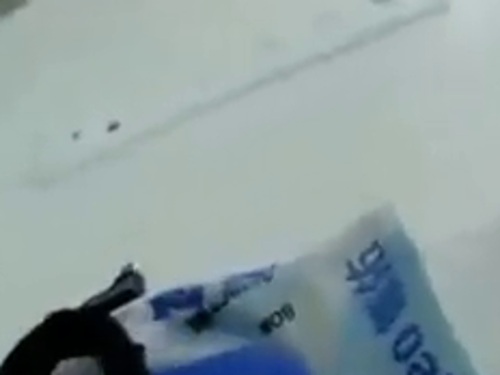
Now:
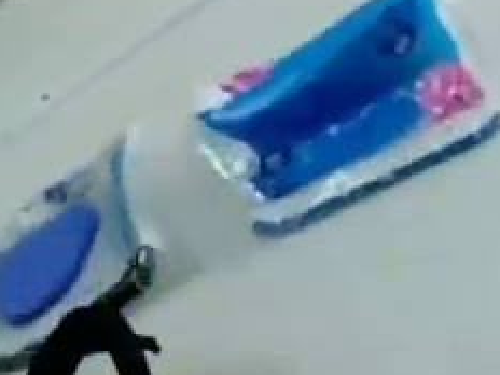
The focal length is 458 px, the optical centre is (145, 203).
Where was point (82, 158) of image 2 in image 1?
[221, 241]
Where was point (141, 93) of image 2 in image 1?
[327, 143]
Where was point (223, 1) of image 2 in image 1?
[428, 28]
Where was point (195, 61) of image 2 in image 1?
[422, 107]
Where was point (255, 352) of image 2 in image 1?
out of view
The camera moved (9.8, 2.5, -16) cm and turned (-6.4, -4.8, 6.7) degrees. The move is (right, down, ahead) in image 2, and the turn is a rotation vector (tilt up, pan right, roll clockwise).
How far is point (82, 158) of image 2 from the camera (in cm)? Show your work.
In image 1: (221, 241)
Lens distortion: small
Corrected for the turn = (221, 241) rotated by (6.4, 4.8, -6.7) degrees = (262, 179)
Disparity in x = 262 - 82 = 180 px
Pixels from centre = 262 - 145 = 117 px
Depth = (focal length * move right - pixels from centre * move ahead) / disparity = (458 * 9.8 - 117 * (-16)) / 180 = (4488.4 - (-1872)) / 180 = 6360.4 / 180 = 35.3 cm
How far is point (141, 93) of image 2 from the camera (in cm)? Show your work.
In image 1: (327, 143)
Lens distortion: too large to triangulate
Estimated depth ≈ 34.5 cm
